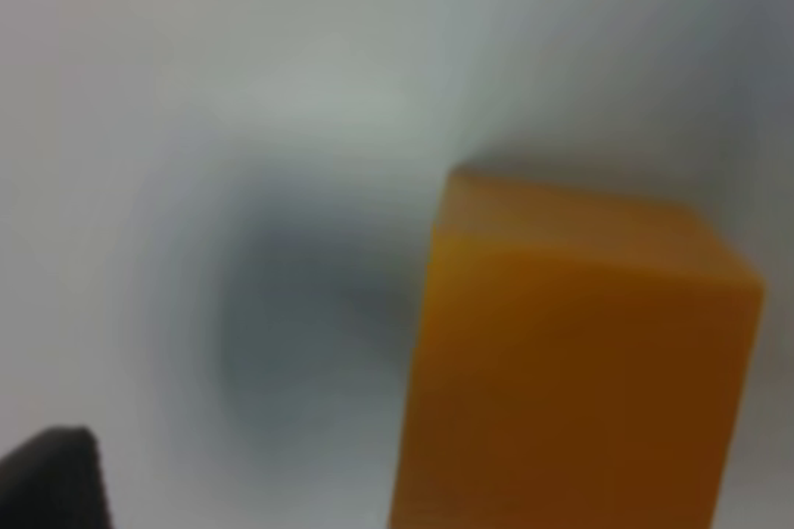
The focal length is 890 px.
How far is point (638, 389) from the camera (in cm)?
9.6
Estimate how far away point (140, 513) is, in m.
0.130
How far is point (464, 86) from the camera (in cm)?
11.7
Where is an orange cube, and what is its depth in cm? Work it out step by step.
Position in the image: (588, 329)
Edges: (415, 353), (739, 402)
Apparent size = √((739 − 415)² + (402 − 353)²) = 328 px
True size ≈ 3.4 cm
Distance = focal length × true size / apparent size = 890 × 3.4 / 328 = 9.2 cm
